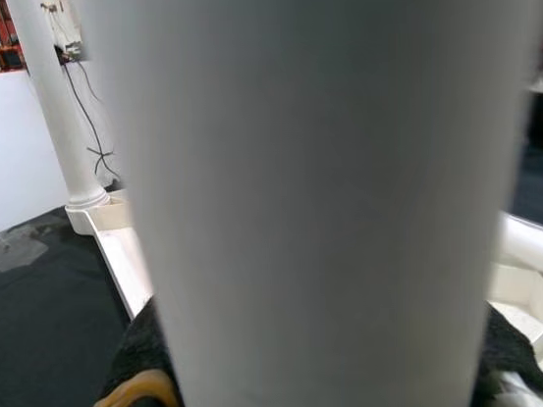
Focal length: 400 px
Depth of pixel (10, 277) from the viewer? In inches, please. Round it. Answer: 16 inches
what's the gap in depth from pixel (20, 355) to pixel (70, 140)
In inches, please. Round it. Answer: 5 inches
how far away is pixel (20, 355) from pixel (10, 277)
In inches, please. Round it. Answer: 5 inches
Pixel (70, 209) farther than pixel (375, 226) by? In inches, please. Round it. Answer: 16 inches
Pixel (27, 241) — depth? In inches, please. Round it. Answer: 18 inches
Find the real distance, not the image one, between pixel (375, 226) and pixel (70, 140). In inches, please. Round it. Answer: 17 inches
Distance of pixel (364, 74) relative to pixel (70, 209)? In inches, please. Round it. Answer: 19 inches
